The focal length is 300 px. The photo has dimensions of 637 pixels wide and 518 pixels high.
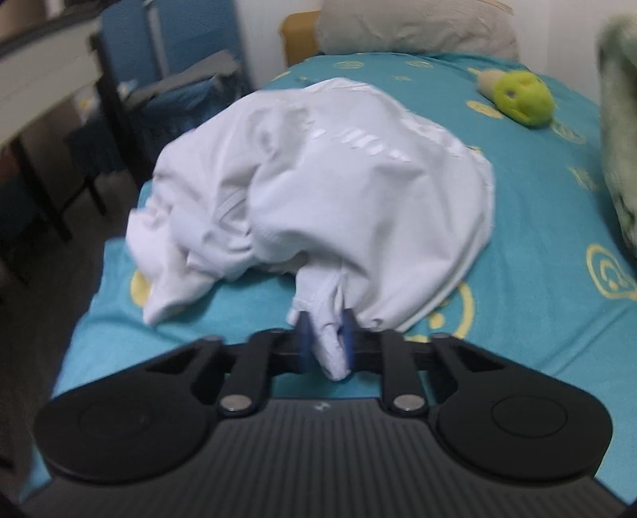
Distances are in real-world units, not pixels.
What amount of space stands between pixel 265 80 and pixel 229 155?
3.698 feet

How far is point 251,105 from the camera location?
219mm

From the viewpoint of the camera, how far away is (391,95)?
18.97 inches

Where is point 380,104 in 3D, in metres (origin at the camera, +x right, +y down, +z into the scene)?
(0.047, -0.119, 0.223)

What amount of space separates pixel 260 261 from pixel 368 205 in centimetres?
8.4

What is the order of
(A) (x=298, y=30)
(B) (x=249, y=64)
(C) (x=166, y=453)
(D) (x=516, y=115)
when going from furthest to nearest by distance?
(B) (x=249, y=64)
(A) (x=298, y=30)
(D) (x=516, y=115)
(C) (x=166, y=453)

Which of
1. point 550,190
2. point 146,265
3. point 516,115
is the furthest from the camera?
point 516,115

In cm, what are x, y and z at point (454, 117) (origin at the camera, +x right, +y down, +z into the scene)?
(20.4, -20.2, 39.7)

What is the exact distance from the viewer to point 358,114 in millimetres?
207

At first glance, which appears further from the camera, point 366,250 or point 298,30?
point 298,30

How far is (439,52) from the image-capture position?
28.88 inches

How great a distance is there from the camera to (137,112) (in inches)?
29.87

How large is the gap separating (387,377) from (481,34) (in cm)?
105.5

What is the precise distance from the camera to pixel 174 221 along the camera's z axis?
0.201 metres

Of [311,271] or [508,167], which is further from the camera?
[508,167]

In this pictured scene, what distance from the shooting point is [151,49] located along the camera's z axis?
36.85 inches

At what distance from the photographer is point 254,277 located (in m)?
0.211

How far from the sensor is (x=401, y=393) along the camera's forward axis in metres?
0.060

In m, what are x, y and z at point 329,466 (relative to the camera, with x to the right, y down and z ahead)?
(0.001, 0.036, 0.039)

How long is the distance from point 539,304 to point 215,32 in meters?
1.324

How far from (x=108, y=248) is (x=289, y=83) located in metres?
0.540

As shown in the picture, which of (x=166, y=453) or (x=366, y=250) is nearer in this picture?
(x=166, y=453)

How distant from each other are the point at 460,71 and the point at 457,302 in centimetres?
75.9
